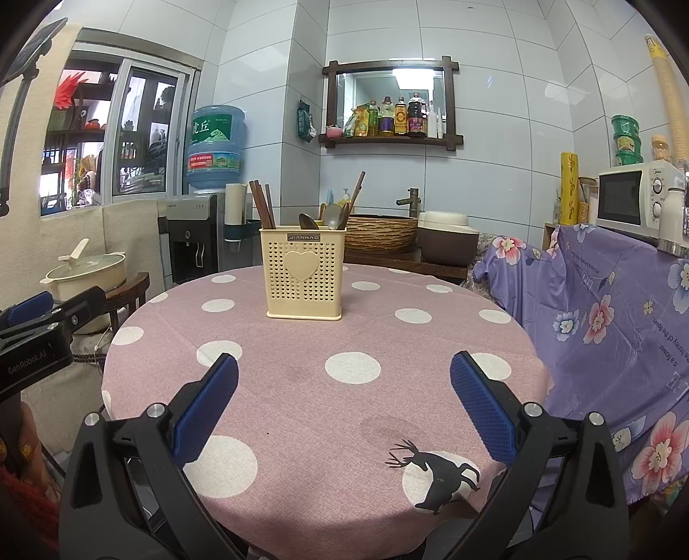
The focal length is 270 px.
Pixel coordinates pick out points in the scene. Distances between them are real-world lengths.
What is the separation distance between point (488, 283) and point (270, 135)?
3.604 feet

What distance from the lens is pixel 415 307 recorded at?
52.4 cm

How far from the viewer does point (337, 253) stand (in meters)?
0.421

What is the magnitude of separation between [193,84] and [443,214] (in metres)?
1.392

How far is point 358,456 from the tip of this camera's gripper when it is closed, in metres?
0.127

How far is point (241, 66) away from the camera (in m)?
0.995

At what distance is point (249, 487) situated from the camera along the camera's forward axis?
5.74 inches

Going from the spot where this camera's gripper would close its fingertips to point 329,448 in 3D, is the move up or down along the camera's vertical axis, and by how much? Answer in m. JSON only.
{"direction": "down", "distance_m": 0.110}

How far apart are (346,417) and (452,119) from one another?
1.394 meters

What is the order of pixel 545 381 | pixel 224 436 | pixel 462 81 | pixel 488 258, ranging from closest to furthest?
pixel 224 436
pixel 545 381
pixel 488 258
pixel 462 81

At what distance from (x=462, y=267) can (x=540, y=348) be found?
0.412 metres

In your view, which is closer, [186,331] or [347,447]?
[347,447]

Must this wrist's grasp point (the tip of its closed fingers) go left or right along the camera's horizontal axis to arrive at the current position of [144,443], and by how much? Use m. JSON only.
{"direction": "left", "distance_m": 0.055}

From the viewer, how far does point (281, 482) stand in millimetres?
156

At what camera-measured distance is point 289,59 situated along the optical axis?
3.028ft

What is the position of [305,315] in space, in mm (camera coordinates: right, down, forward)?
(-66, 63, 455)

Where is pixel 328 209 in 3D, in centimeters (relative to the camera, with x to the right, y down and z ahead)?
(-2.5, -11.9, 44.4)

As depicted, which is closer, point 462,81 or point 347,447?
point 347,447

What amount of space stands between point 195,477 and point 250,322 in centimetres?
30.5

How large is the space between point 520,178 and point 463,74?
65.6 centimetres

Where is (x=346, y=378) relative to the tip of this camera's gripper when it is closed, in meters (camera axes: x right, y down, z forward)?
(0.002, 0.081, 0.170)

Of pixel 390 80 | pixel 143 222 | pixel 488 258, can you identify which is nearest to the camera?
pixel 488 258

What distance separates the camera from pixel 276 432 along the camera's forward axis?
0.209 metres

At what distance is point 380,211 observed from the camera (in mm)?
1384

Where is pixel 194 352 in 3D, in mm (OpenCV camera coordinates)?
(-211, 104, 324)

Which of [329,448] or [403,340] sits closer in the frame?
[329,448]

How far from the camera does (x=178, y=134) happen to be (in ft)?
3.275
